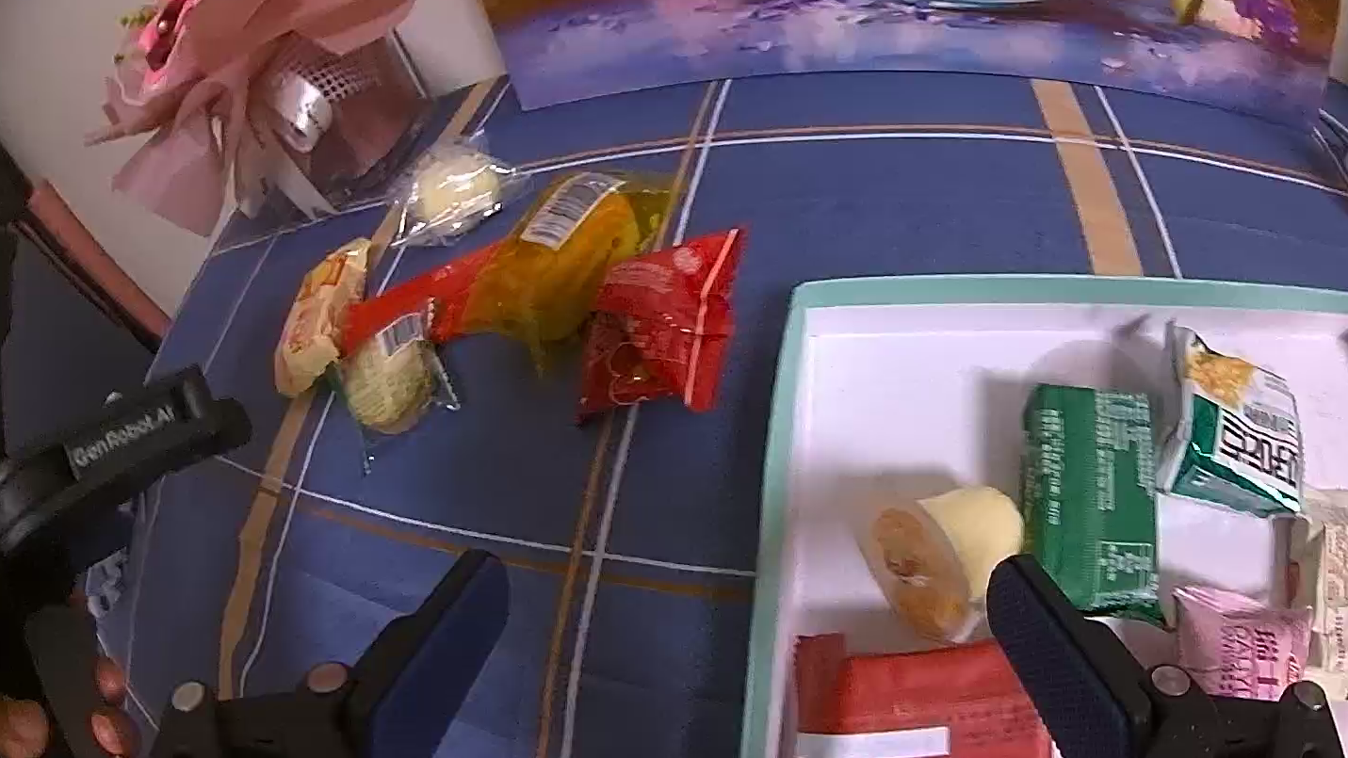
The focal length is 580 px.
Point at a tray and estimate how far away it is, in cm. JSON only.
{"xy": [902, 382], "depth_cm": 20.7}
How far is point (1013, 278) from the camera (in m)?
0.187
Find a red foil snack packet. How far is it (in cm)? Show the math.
Location: (662, 323)
Opposite edges: (591, 317), (732, 333)
Size in pixels = sqrt((732 - 591)^2 + (333 - 317)^2) = 142 px
Actual size: about 5.1 cm
Depth = focal length * actual size / size in pixels = 580 * 5.1 / 142 = 20.8 cm
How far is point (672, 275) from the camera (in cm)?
19.5
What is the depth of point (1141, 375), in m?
0.187
